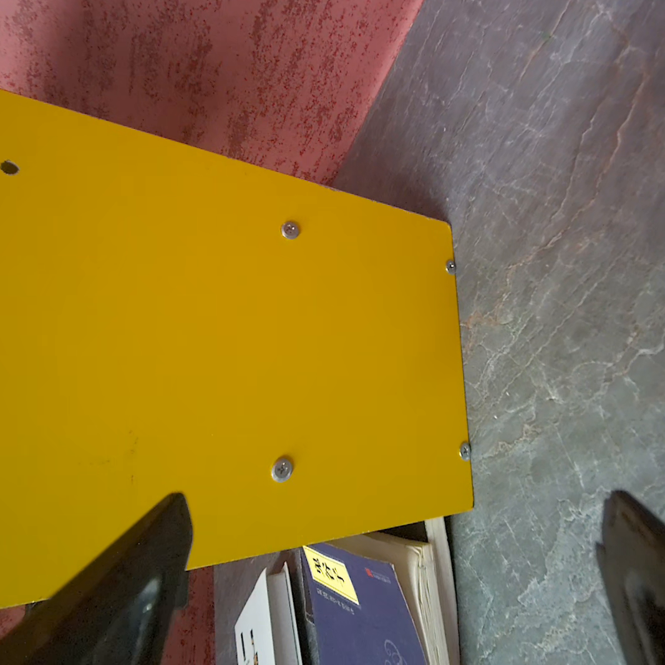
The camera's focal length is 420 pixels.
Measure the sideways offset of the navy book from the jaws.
1.6cm to the left
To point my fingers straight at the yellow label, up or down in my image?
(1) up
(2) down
(2)
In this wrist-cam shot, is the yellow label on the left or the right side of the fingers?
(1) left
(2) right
(1)
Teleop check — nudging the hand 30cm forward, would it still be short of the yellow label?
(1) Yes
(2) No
(2)
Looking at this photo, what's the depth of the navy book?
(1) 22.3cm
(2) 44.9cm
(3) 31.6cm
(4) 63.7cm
(3)
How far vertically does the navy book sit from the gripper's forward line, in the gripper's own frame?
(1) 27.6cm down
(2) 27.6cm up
(1)
